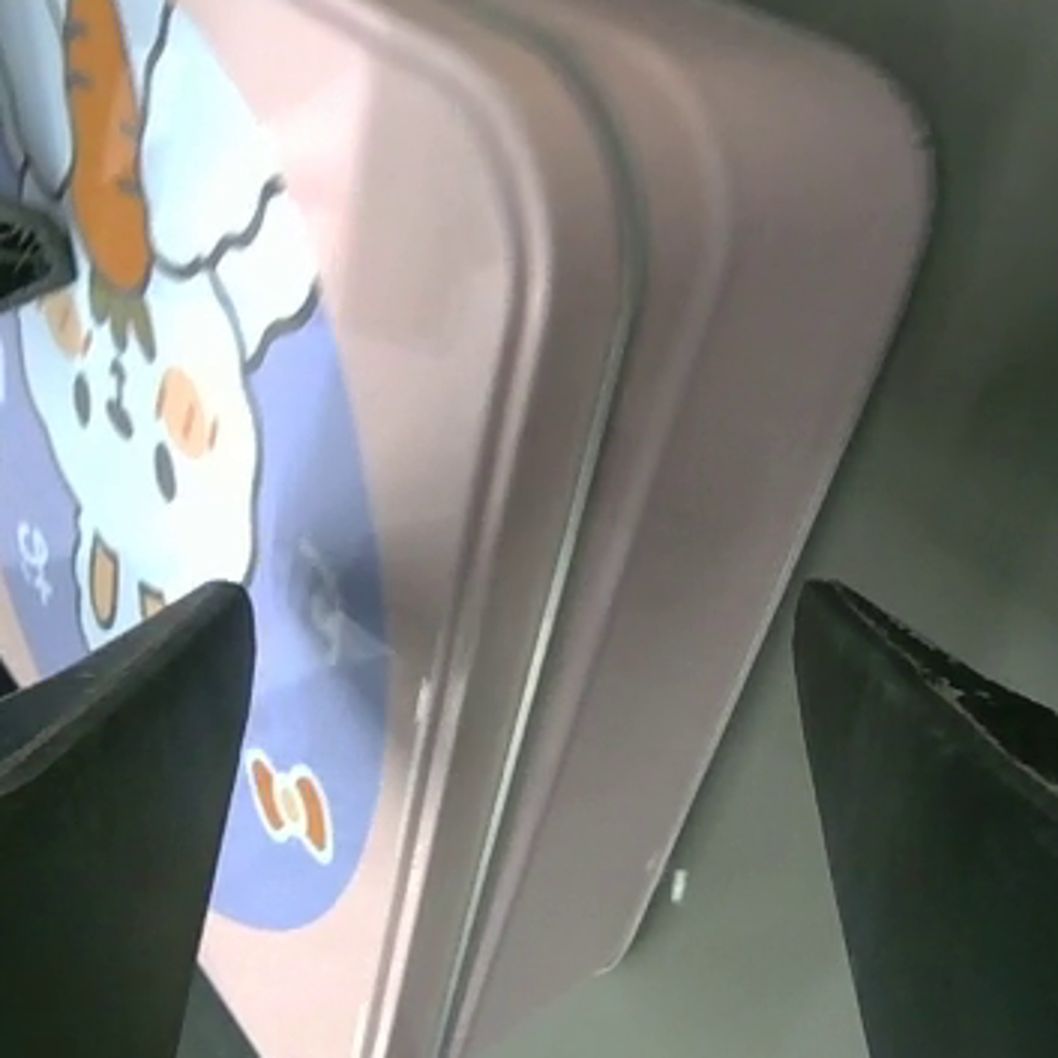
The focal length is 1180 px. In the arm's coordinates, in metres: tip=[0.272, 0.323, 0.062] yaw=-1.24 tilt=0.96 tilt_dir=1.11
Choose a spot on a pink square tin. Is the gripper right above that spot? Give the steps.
Pink square tin: at (469, 334)
Spot straight below the gripper: (521, 606)
Gap right in the image ≈ 0.017 m (as if seen from straight overhead; perspective puts the point's pixel left of the landing spot)
Gap up in the image ≈ 0.040 m
Image right, in the arm's axes = (cos(yaw), sin(yaw)) = (cos(-1.24), sin(-1.24)) = (0.325, -0.946)
Image up, in the arm's axes = (-sin(yaw), cos(yaw)) = (0.946, 0.325)
Move = gap right × image right + gap up × image up = 0.017 × (0.325, -0.946) + 0.040 × (0.946, 0.325) = (0.043, -0.003) m
New position = tip + move = (0.272, 0.323) + (0.043, -0.003) = (0.315, 0.320) m
Distance to move = √(0.043² + (-0.003)²) = 0.043 m
Lined up (within 0.02 m)? 0.043 ≥ 0.02, so no
